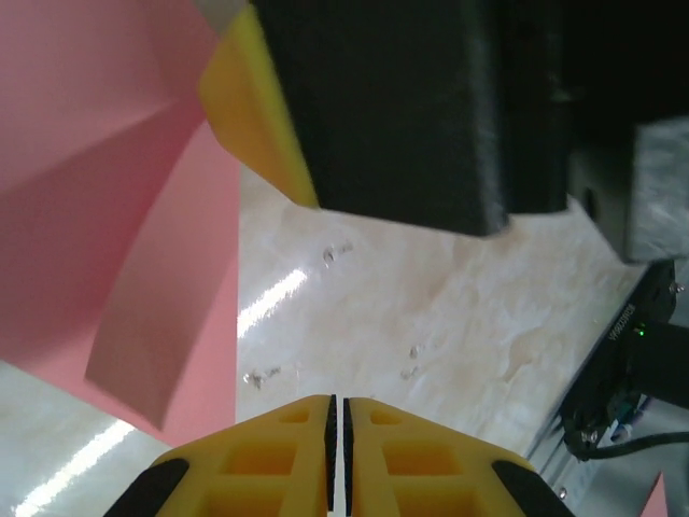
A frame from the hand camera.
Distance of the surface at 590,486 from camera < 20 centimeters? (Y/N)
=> N
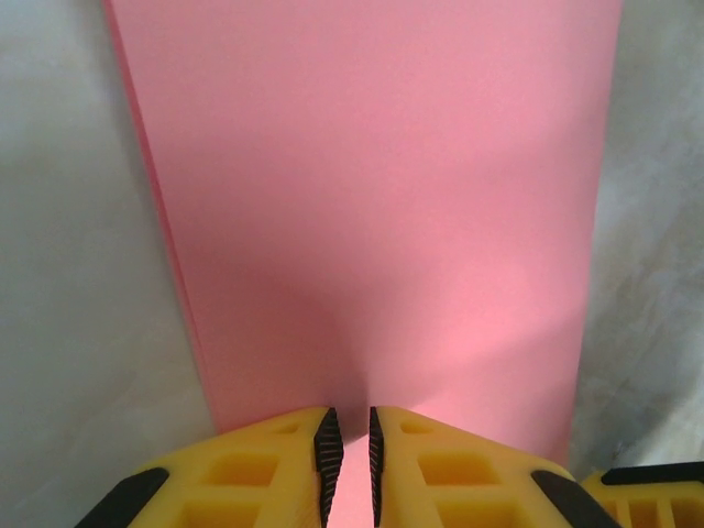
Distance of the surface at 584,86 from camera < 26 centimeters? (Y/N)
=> Y
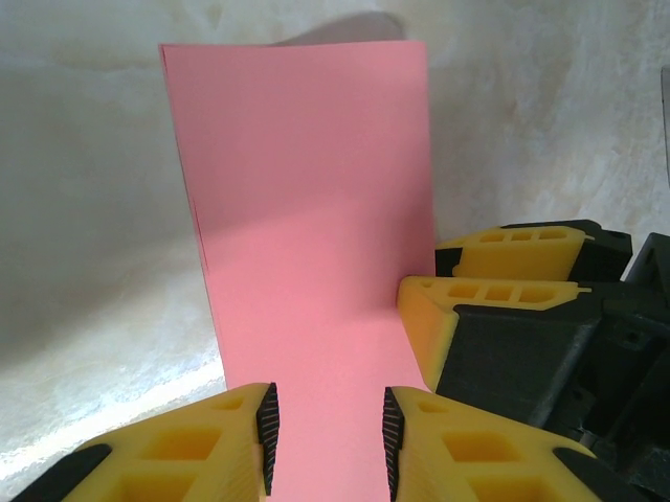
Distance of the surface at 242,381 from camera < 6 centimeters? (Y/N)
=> N
